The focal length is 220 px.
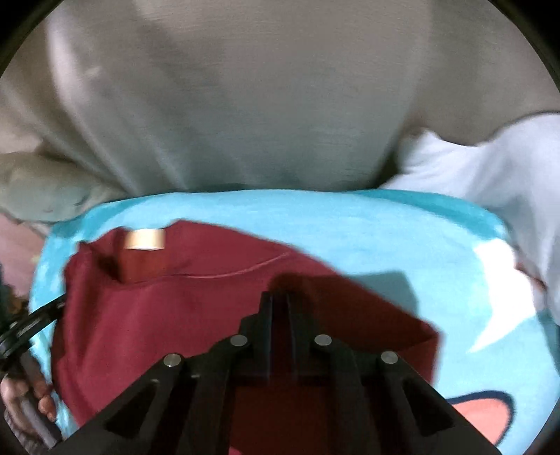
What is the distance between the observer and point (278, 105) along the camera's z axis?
0.139 meters

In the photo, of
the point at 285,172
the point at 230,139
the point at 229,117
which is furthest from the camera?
the point at 285,172

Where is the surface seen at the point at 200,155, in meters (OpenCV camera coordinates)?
(-0.081, -0.091, 0.209)

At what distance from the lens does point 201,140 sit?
187mm

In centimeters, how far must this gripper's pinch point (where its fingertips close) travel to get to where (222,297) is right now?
3.5

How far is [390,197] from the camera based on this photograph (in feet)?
0.525

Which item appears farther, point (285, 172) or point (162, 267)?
point (285, 172)

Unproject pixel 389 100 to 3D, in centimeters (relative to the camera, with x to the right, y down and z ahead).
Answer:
(7.9, -9.7, 11.1)

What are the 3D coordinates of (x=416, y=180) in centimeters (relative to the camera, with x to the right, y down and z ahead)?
(13.3, -5.5, 16.6)

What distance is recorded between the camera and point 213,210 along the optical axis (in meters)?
0.176

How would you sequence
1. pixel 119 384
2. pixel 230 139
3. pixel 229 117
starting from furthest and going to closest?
pixel 230 139 → pixel 229 117 → pixel 119 384

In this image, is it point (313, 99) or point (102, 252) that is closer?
point (313, 99)

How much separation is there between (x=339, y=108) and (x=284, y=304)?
0.138m

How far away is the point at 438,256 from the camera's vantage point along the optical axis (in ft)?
0.380

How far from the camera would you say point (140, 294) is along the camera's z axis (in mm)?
141

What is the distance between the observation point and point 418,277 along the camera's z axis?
4.55 inches

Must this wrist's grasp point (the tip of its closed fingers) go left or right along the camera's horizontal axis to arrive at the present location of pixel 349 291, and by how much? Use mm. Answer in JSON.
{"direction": "right", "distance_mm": 42}

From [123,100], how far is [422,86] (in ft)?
0.824

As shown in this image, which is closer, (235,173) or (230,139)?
(230,139)

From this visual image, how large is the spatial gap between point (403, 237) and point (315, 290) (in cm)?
7.1

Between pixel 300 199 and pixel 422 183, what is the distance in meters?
0.119

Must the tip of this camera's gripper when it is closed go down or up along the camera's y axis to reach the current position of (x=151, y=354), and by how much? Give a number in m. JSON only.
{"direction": "down", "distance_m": 0.041}

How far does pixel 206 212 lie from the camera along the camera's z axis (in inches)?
6.94

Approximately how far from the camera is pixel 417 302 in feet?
0.361

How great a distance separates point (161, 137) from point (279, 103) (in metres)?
0.132

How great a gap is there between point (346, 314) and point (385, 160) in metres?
0.145

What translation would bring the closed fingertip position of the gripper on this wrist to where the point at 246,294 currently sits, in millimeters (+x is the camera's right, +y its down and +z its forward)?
(-19, -3, 0)
